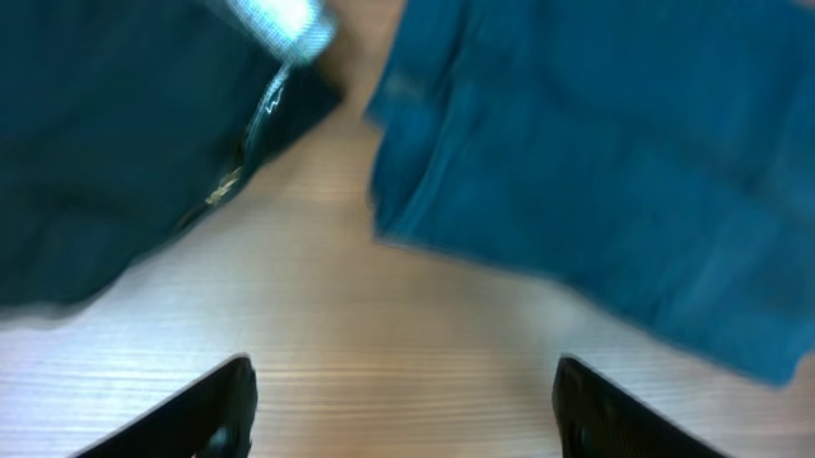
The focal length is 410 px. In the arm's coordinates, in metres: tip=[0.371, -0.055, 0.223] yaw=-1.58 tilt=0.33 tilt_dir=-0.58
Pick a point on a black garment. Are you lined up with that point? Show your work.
Black garment: pixel (134, 78)
Spot straight below the gripper: (352, 220)
Gap right in the image ≈ -0.108 m
Gap up in the image ≈ 0.086 m
Image right, in the arm's axes = (cos(yaw), sin(yaw)) = (cos(-1.58), sin(-1.58)) = (-0.009, -1.000)
Image up, in the arm's axes = (-sin(yaw), cos(yaw)) = (1.000, -0.009)
Move = gap right · image right + gap up · image up = -0.108 · (-0.009, -1.000) + 0.086 · (1.000, -0.009) = (0.087, 0.107) m
Goal = tip + move = (0.371, -0.055) + (0.087, 0.107) = (0.458, 0.052) m
Length of the move = √(0.087² + 0.107²) = 0.138 m
Lined up (within 0.02 m)? 0.138 ≥ 0.02, so no
